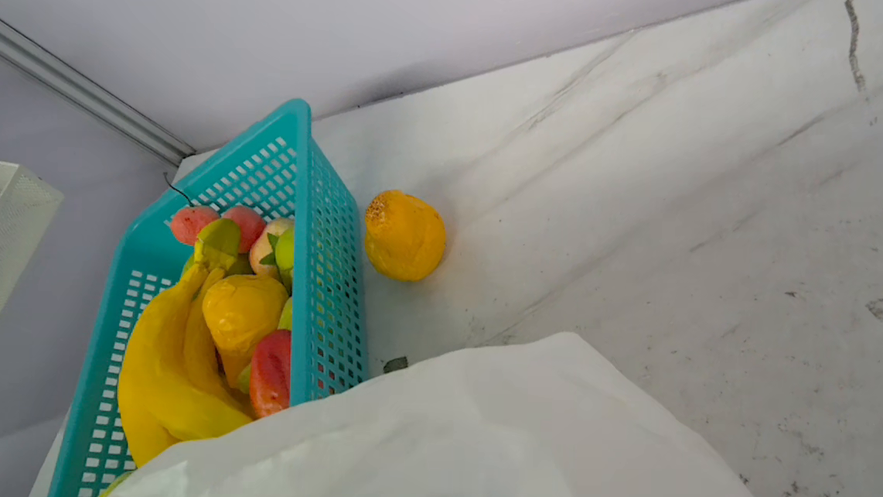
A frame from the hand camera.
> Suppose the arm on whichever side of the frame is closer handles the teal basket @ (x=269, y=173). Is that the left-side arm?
yes
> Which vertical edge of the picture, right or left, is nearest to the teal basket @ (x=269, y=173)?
left
